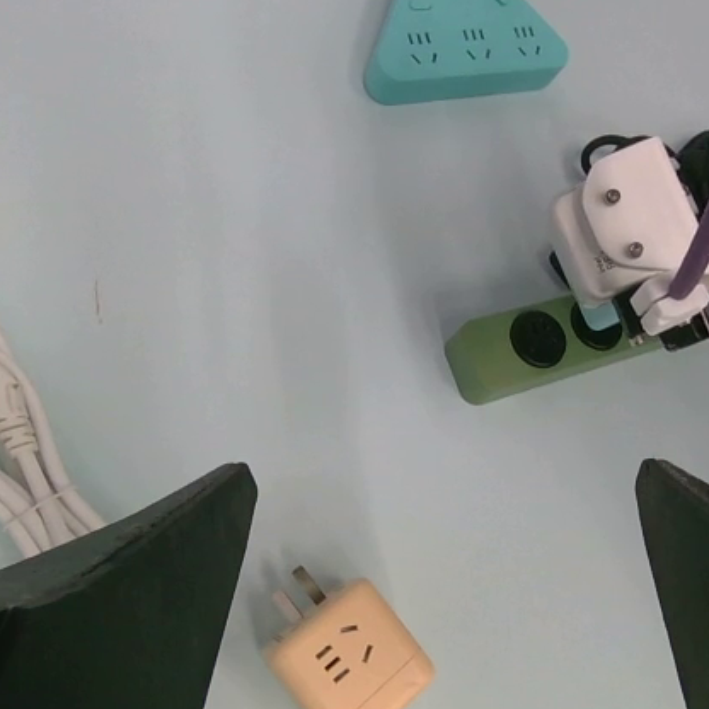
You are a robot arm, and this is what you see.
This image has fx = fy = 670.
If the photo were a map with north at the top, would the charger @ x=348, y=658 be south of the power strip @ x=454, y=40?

yes

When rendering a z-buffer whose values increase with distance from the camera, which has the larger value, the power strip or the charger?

the power strip

